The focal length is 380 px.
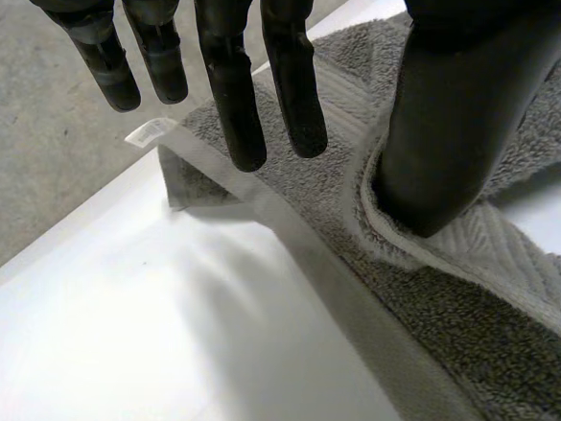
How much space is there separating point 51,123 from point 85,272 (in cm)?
32.8

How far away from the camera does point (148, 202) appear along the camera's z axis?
0.421 meters

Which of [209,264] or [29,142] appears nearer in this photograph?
[209,264]

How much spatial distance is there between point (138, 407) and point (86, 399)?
0.046 m

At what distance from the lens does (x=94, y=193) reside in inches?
24.35

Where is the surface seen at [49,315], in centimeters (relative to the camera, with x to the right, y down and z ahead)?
(-20.1, 9.2, 32.7)

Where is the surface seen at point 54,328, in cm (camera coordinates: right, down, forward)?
(-18.3, 9.5, 30.3)

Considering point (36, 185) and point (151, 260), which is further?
point (36, 185)

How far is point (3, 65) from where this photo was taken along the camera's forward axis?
52.4 cm

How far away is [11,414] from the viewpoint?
9.63 inches

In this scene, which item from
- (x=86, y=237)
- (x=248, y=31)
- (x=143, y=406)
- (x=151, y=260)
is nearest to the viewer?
(x=143, y=406)

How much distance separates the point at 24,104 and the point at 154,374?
52.0 centimetres

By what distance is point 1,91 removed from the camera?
0.529 metres

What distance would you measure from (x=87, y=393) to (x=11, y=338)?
0.170 m

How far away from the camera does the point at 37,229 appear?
0.588 m

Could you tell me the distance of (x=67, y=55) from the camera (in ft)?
1.836

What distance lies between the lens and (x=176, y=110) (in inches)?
26.05

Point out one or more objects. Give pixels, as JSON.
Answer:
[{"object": "towel", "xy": [475, 339]}, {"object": "small white label", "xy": [151, 132]}]
